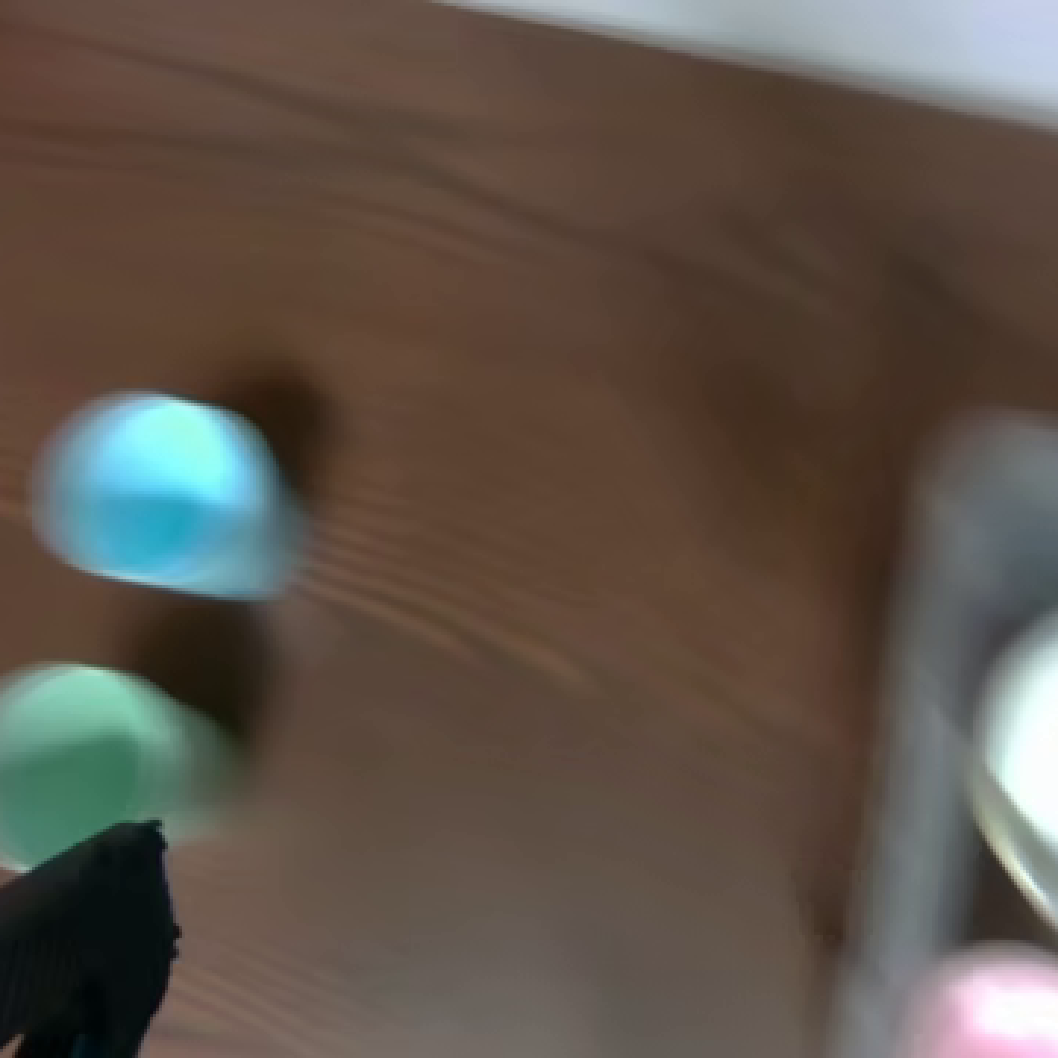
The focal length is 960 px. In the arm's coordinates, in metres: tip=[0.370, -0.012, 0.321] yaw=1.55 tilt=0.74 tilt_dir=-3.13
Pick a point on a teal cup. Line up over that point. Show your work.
Teal cup: pixel (83, 753)
Going straight down, the gripper lands at: (621, 820)
Error right in the picture ≈ -0.222 m
Error up in the picture ≈ 0.025 m
Picture right, in the arm's axes = (cos(yaw), sin(yaw)) = (cos(1.55), sin(1.55)) = (0.021, 1.000)
Picture up, in the arm's axes = (-sin(yaw), cos(yaw)) = (-1.000, 0.021)
Move = error right × picture right + error up × picture up = -0.222 × (0.021, 1.000) + 0.025 × (-1.000, 0.021) = (-0.030, -0.221) m
Target = tip + move = (0.370, -0.012) + (-0.030, -0.221) = (0.340, -0.233) m
Length of the move = √((-0.030)² + (-0.221)²) = 0.223 m
Lined up before the move (within 0.02 m)? 0.223 ≥ 0.02, so no
